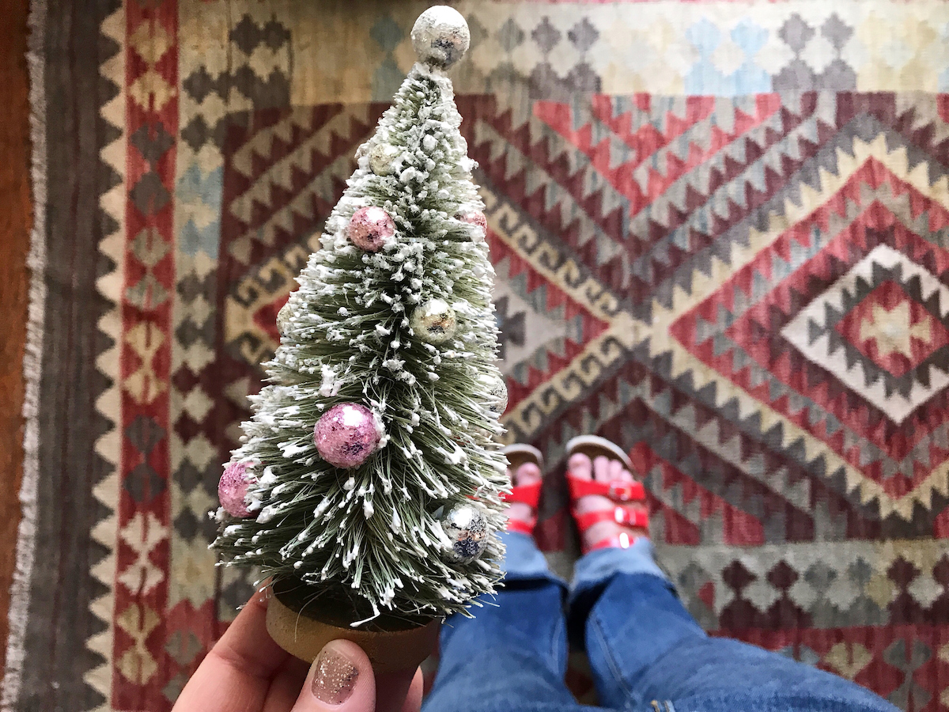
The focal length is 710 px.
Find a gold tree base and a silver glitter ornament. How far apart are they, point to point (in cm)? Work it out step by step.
Gold tree base: at (335, 626), depth ≈ 18.6 cm
Silver glitter ornament: at (440, 36), depth ≈ 18.3 cm
Offset in the image plane ≈ 15.6 cm
Depth offset = 18.6 - 18.3 = 0.3 cm
Distance = √(offset in the image plane² + depth offset²) = √(15.6² + 0.3²) = 15.6 cm
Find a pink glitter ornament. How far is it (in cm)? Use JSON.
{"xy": [346, 435], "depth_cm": 17.1}
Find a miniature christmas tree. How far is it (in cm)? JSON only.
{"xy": [385, 381], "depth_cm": 18.8}
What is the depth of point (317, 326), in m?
0.182
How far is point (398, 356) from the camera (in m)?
0.187
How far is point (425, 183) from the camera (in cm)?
18.7
